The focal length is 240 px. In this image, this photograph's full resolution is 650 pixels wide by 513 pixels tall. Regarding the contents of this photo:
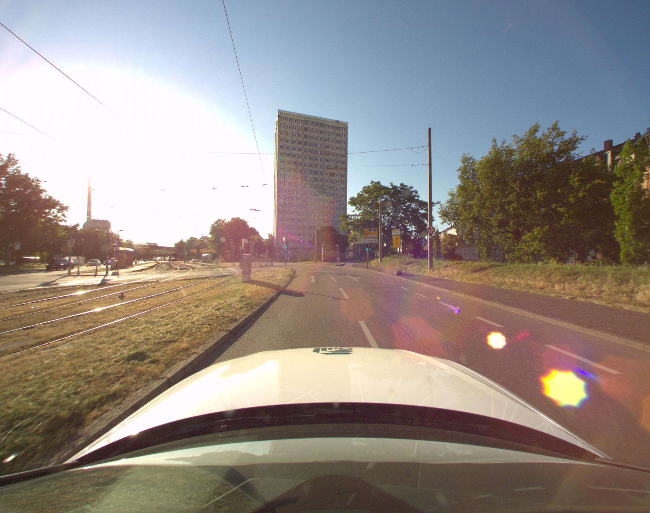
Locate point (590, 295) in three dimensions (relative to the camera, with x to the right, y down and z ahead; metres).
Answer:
(8.15, 1.24, 7.58)

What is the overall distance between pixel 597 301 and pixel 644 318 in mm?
2082

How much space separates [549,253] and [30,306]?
26415 mm

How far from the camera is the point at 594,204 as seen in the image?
676 inches

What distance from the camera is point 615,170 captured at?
10970 mm

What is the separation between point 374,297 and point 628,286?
24.7 feet

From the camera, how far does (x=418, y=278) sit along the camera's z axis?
15.2m

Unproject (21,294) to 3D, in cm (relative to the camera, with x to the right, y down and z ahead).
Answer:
(-1282, 162, 1013)

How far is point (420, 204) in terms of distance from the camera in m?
51.4

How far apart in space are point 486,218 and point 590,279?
17135 millimetres

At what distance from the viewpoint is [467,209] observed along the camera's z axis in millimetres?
23369

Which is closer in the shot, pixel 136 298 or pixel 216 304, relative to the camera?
pixel 216 304

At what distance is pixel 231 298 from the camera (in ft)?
26.9

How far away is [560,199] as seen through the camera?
16144 mm

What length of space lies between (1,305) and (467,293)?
15240 millimetres

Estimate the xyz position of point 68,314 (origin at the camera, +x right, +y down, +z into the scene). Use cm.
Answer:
(-695, 155, 648)

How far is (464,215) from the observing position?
846 inches

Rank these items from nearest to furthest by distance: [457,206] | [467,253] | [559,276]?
[559,276]
[457,206]
[467,253]

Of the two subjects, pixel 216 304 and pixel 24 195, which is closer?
pixel 216 304

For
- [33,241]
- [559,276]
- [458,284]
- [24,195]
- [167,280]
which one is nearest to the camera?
[559,276]

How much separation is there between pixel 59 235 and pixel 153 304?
49.0m

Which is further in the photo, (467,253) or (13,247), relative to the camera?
(467,253)

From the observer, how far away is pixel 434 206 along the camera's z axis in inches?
2030
